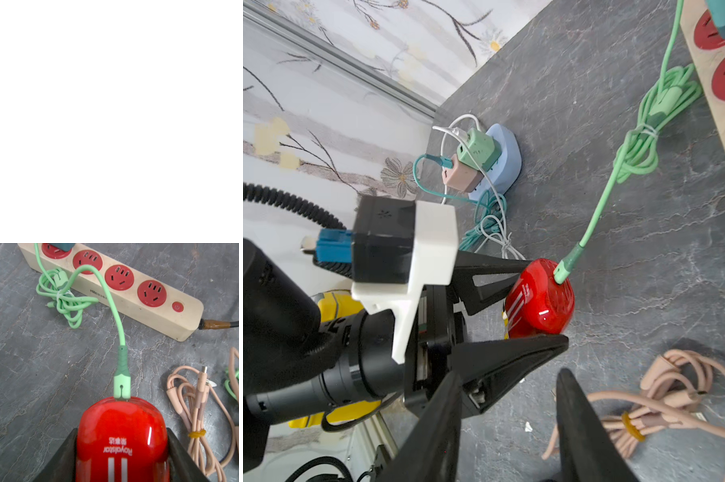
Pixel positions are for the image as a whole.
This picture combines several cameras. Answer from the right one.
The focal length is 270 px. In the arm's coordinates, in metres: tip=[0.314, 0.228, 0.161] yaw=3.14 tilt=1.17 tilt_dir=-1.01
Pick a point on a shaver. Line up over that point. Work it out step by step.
Shaver: at (537, 304)
Spot straight below the gripper: (671, 381)
Offset right in the image ~ -0.038 m
Offset up in the image ~ 0.040 m
Image right, in the arm's axes = (cos(yaw), sin(yaw)) = (cos(3.14), sin(3.14)) = (-1.000, 0.002)
Image up, in the arm's axes = (-sin(yaw), cos(yaw)) = (-0.002, -1.000)
Move = offset right * image right + offset up * image up = -0.038 * (-1.000, 0.002) + 0.040 * (-0.002, -1.000) = (0.038, -0.040) m
New position = tip + move = (0.314, 0.228) + (0.038, -0.040) = (0.352, 0.188) m
Length of the move = sqrt(0.038**2 + (-0.040)**2) = 0.055 m
Lined up before moving (within 0.02 m)? 0.055 >= 0.02, so no
